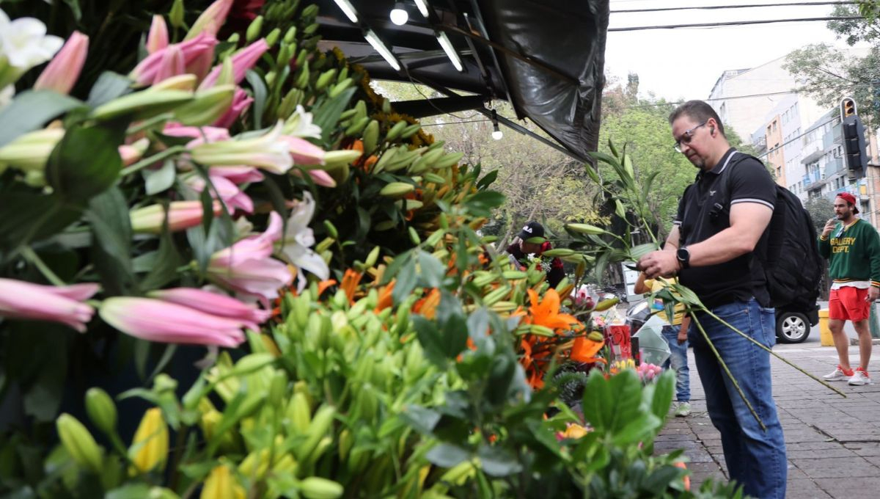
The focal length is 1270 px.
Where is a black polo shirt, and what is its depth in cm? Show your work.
Pixel: (711, 224)
Edges: (720, 304), (730, 148)
Size in the image = √((730 − 720)² + (304 − 148)²) = 156 px
True size ≈ 53.6 cm
Depth = focal length × true size / size in the image = 1270 × 53.6 / 156 = 436.4 cm
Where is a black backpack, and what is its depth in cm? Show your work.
Pixel: (786, 246)
Edges: (738, 151), (810, 306)
Size in the image = √((810 − 738)² + (306 − 151)²) = 171 px
True size ≈ 59.6 cm
Depth = focal length × true size / size in the image = 1270 × 59.6 / 171 = 442.6 cm
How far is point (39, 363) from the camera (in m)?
1.972
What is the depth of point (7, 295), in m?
1.915
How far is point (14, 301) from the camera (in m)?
1.915
